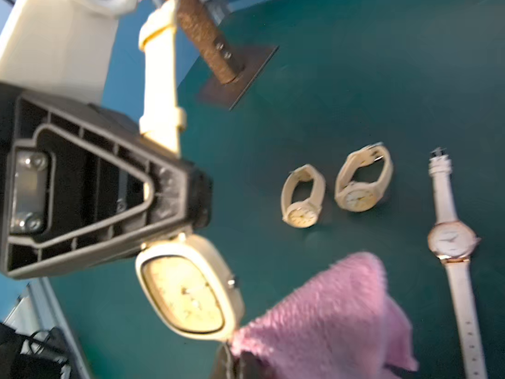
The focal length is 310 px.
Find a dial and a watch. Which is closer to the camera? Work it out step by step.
Dial: at (178, 285), depth ≈ 9.6 cm
Watch: at (356, 197), depth ≈ 30.1 cm
Depths: 9.6 < 30.1
Closer: dial
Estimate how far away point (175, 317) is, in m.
0.10
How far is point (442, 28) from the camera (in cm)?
38.2
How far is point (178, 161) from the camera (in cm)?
9.3
